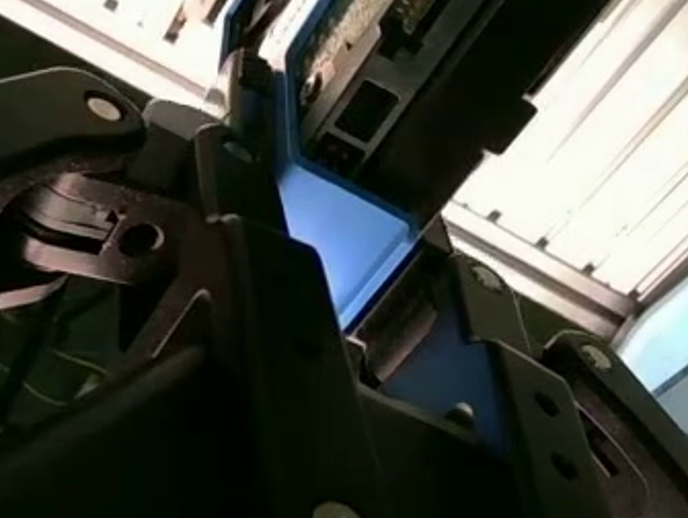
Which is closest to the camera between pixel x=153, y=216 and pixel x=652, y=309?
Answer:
It looks like pixel x=153, y=216 is nearer.
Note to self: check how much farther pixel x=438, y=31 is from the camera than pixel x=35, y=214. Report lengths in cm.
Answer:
It's 2.1 cm farther away.
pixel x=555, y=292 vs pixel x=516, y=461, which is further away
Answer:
My answer is pixel x=555, y=292.
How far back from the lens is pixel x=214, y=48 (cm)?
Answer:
Maybe 47.6 cm.
